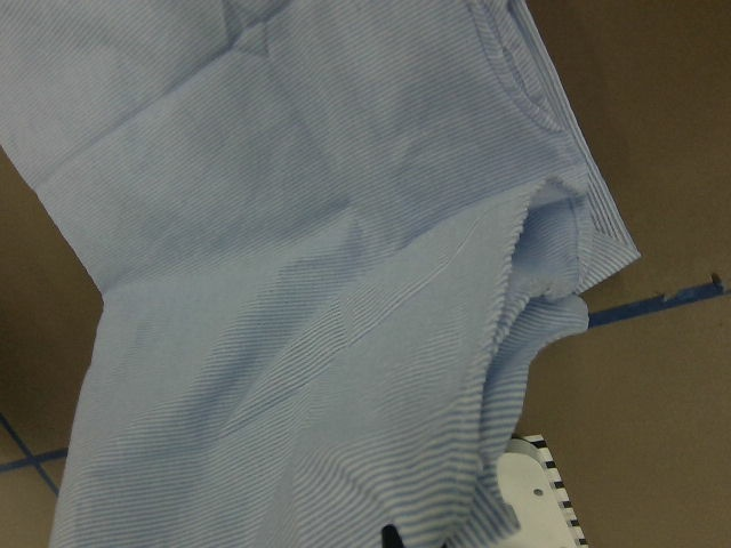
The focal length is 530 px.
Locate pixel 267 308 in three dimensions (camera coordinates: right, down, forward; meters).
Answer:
(-0.061, 0.023, 0.326)

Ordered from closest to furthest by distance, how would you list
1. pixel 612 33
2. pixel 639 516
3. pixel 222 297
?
pixel 612 33 → pixel 222 297 → pixel 639 516

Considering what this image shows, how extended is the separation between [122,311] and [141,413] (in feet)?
0.415

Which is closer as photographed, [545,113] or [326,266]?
[545,113]

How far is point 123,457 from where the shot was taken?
295mm

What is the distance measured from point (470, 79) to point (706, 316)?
19.9cm

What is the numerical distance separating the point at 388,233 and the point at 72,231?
0.264 meters

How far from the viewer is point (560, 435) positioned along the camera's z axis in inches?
14.80

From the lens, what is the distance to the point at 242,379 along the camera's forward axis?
316 millimetres

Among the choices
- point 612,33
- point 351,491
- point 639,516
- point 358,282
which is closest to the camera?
point 351,491

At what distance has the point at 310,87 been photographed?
1.002ft

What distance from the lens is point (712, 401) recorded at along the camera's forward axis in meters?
0.335

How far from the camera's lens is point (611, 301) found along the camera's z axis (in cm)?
32.6

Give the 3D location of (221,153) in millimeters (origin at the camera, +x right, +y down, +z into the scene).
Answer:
(-94, -76, 339)

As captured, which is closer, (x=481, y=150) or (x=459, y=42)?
(x=459, y=42)

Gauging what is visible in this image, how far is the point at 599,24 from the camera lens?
0.887ft

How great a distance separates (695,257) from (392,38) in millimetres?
210

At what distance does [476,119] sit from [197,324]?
0.702 feet

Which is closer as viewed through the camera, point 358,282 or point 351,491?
point 351,491

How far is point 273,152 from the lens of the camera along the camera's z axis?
1.080ft

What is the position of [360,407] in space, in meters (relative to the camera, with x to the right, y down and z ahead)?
(-0.002, 0.049, 0.190)

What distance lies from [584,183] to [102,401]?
322 mm

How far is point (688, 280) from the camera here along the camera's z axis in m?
0.308
